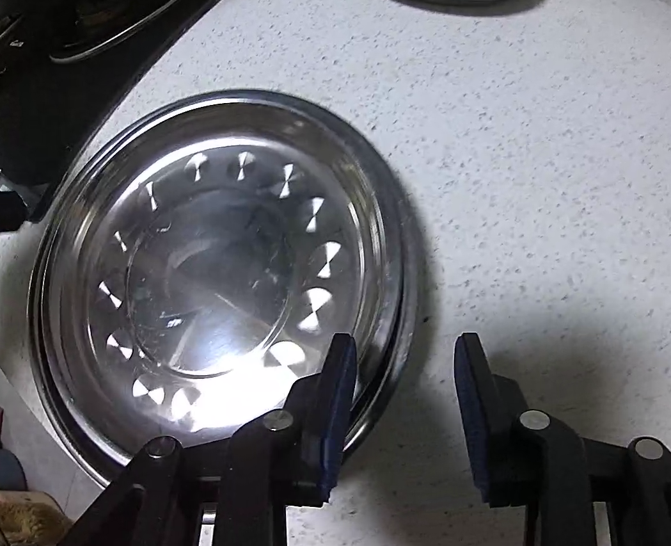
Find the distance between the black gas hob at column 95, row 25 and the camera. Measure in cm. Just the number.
28.2
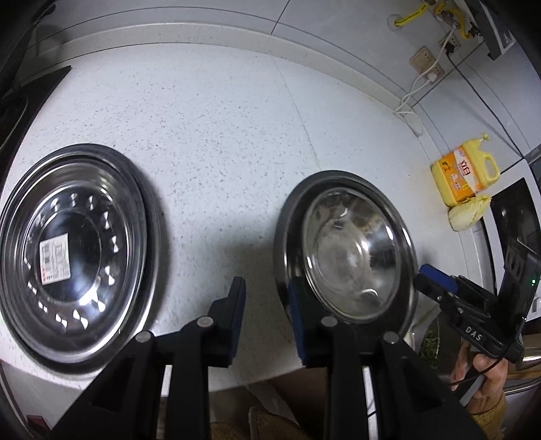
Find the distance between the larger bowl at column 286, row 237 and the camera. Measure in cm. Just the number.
14.1
